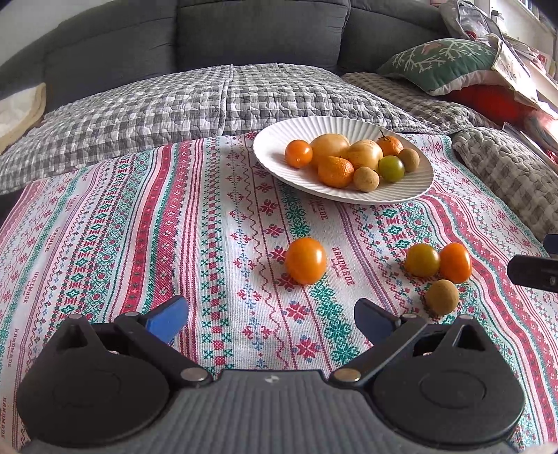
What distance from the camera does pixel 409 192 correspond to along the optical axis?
23.0cm

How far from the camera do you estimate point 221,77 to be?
54.9cm

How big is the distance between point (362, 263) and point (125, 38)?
103.8cm

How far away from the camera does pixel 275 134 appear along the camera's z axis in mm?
319

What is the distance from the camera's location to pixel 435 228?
23.5cm

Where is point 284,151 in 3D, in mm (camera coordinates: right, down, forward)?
(16, -108, 305)

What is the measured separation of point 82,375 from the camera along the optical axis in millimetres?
48

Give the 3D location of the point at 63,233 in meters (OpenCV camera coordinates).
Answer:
(-0.245, -0.006, 0.235)

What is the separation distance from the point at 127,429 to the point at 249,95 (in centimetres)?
45.2

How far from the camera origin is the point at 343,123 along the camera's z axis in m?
0.35

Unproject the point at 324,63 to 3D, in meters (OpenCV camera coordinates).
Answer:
(0.184, -0.606, 0.734)

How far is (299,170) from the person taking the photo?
0.28m

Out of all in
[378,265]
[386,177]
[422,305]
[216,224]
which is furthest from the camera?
[386,177]

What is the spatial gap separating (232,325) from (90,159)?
386 millimetres

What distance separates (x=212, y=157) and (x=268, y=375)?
0.32 metres

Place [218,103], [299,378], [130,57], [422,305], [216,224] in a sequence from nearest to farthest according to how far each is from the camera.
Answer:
[299,378] < [422,305] < [216,224] < [218,103] < [130,57]

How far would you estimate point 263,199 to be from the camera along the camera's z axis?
0.860 ft

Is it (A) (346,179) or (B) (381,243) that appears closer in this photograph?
(B) (381,243)

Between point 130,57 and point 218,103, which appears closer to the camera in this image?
point 218,103

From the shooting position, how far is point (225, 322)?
0.17 meters

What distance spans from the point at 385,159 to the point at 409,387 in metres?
0.26

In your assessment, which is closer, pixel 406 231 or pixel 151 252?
pixel 151 252

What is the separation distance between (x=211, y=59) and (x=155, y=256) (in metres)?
0.80
